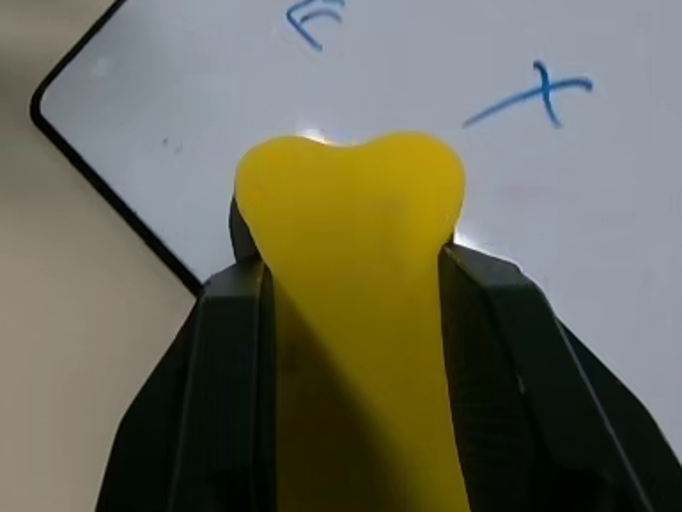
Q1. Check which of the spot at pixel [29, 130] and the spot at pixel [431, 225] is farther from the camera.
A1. the spot at pixel [29, 130]

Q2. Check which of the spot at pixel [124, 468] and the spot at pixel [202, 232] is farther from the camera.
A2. the spot at pixel [202, 232]

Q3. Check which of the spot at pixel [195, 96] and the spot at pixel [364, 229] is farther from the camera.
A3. the spot at pixel [195, 96]

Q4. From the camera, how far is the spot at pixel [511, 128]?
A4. 8.0 inches

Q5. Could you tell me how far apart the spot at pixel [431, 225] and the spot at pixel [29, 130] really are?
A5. 8.5 inches

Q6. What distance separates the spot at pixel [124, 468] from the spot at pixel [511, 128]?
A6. 6.5 inches

